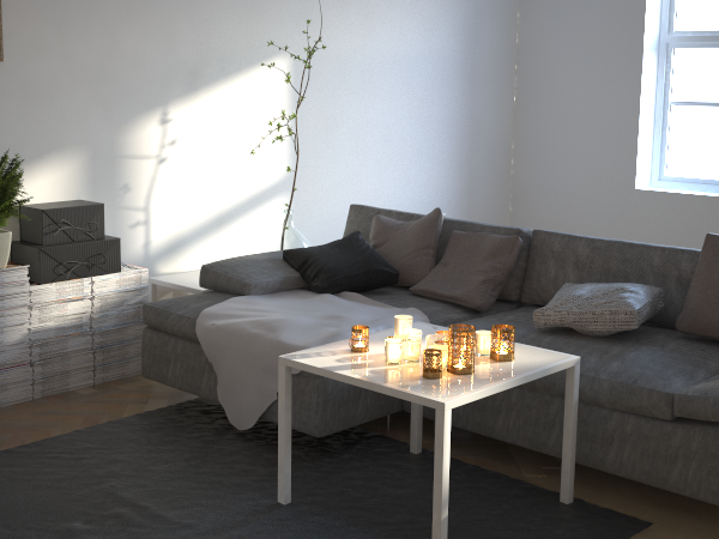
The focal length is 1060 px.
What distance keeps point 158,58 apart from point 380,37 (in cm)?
163

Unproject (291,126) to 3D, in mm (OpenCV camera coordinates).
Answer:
(-373, -787, 5810)

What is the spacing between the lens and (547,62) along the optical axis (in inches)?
281

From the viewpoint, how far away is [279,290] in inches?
184

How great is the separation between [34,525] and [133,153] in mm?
2226

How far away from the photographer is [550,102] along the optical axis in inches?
282

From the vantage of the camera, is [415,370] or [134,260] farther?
[134,260]

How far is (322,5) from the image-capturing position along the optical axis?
5863 millimetres

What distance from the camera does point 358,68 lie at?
615 centimetres

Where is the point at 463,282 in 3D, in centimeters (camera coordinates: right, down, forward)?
(45, 5, 465)

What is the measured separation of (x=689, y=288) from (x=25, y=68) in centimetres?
290

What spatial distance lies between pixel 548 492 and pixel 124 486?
1444 millimetres

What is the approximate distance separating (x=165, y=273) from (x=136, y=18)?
1.26 metres

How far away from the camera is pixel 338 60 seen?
19.7 ft

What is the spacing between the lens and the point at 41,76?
4627 mm

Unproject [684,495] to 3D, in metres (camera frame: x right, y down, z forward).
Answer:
(1.03, 0.71, 3.45)

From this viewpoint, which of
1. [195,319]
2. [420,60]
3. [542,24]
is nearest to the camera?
[195,319]

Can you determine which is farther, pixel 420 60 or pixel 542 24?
pixel 542 24

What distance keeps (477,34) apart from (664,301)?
10.5 feet

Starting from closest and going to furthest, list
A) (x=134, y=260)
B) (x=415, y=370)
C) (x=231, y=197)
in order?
(x=415, y=370) → (x=134, y=260) → (x=231, y=197)

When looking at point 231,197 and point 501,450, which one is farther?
point 231,197

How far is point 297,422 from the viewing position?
3937mm

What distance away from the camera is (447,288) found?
4.67 m
